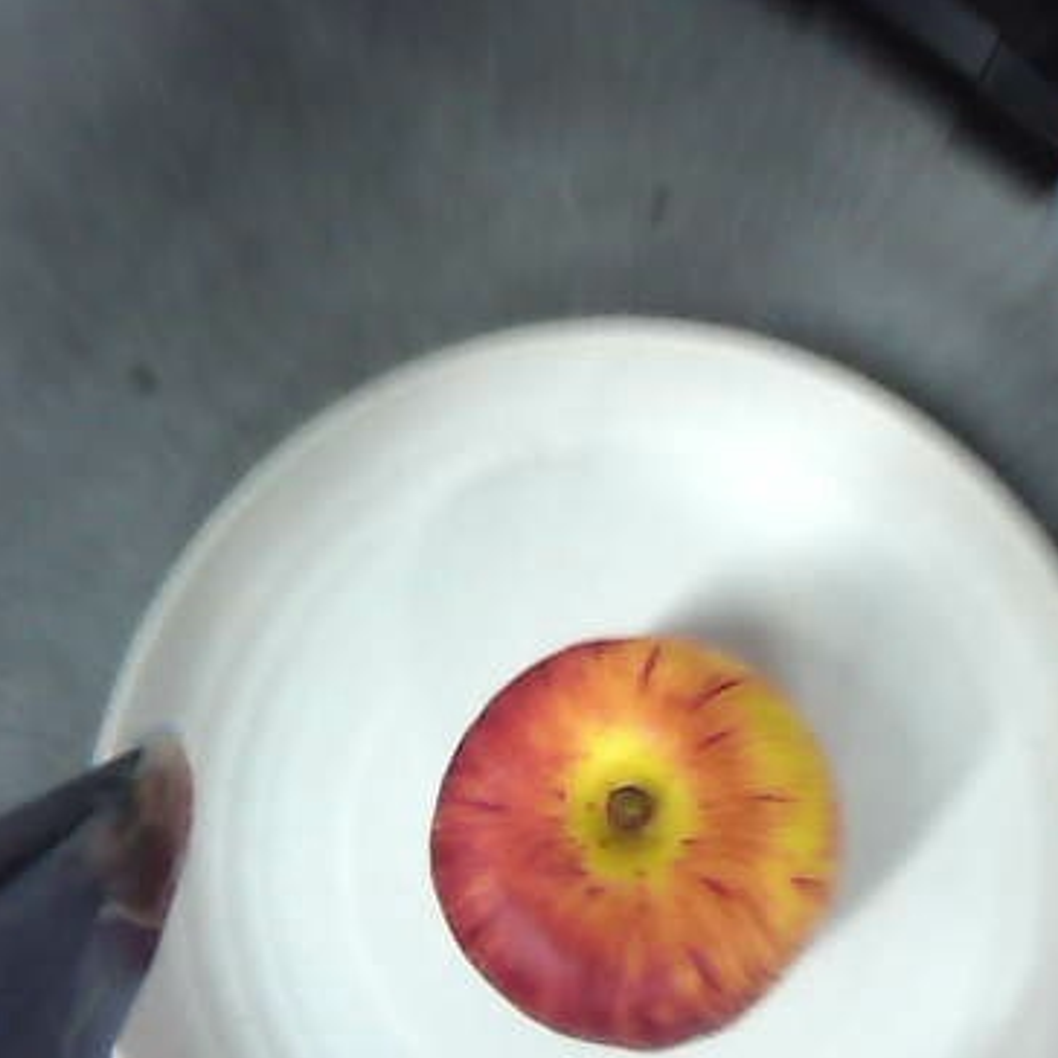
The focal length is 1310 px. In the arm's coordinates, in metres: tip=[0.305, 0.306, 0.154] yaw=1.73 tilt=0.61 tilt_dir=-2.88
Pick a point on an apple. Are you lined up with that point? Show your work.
Apple: pixel (629, 832)
Going straight down, the gripper lands at: (677, 795)
Error right in the picture: about -0.008 m
Error up in the picture: about -0.006 m
Picture right, in the arm's axes = (cos(yaw), sin(yaw)) = (cos(1.73), sin(1.73)) = (-0.159, 0.987)
Picture up, in the arm's axes = (-sin(yaw), cos(yaw)) = (-0.987, -0.159)
Move = error right * picture right + error up * picture up = -0.008 * (-0.159, 0.987) + (-0.006) * (-0.987, -0.159) = (0.007, -0.007) m
Target = tip + move = (0.305, 0.306) + (0.007, -0.007) = (0.312, 0.299) m
Distance to move = sqrt(0.007^2 + (-0.007)^2) = 0.010 m
Lined up (within 0.02 m)? 0.010 < 0.02, so yes
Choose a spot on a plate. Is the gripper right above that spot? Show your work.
Plate: pixel (574, 495)
Going straight down, the gripper lands at: (677, 795)
Error right in the picture: about -0.025 m
Error up in the picture: about 0.064 m
Picture right, in the arm's axes = (cos(yaw), sin(yaw)) = (cos(1.73), sin(1.73)) = (-0.159, 0.987)
Picture up, in the arm's axes = (-sin(yaw), cos(yaw)) = (-0.987, -0.159)
Move = error right * picture right + error up * picture up = -0.025 * (-0.159, 0.987) + 0.064 * (-0.987, -0.159) = (-0.059, -0.035) m
Target = tip + move = (0.305, 0.306) + (-0.059, -0.035) = (0.246, 0.271) m
Distance to move = sqrt((-0.059)^2 + (-0.035)^2) = 0.069 m
Lined up (within 0.02 m)? 0.069 >= 0.02, so no
